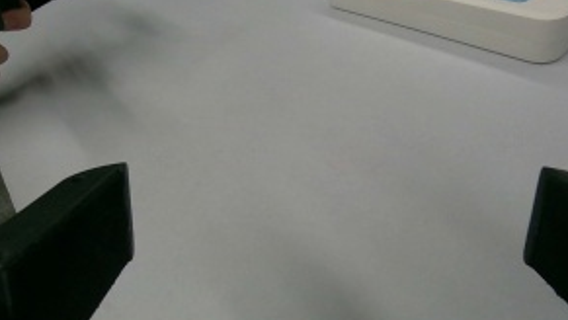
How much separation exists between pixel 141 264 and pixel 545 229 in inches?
7.26

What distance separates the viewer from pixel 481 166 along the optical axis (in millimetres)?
192

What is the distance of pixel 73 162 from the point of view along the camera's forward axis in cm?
28.8

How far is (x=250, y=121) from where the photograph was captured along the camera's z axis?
10.21 inches

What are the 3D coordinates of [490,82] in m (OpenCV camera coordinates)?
(0.109, -0.041, 0.221)

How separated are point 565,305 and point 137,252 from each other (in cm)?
18.9

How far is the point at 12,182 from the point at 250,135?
0.177 m

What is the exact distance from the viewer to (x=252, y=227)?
210mm

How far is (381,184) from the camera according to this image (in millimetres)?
203

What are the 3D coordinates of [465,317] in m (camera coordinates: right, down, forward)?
(0.066, 0.057, 0.156)

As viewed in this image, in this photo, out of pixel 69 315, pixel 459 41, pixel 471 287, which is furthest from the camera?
pixel 459 41

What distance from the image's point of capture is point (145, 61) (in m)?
0.345

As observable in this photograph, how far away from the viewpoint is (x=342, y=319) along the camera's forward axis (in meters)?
0.169

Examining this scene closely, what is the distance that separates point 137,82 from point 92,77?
56mm

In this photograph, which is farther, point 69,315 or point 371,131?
point 371,131

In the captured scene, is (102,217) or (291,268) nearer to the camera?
(102,217)

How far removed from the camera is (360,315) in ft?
0.551

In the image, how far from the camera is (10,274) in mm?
58

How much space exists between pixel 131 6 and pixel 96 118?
0.548ft

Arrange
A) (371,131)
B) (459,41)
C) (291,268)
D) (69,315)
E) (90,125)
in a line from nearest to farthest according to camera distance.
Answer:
(69,315)
(291,268)
(371,131)
(459,41)
(90,125)

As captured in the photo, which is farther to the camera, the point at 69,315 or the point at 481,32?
the point at 481,32

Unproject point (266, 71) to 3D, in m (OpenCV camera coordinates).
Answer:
(-0.012, -0.061, 0.287)

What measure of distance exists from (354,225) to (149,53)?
0.245m
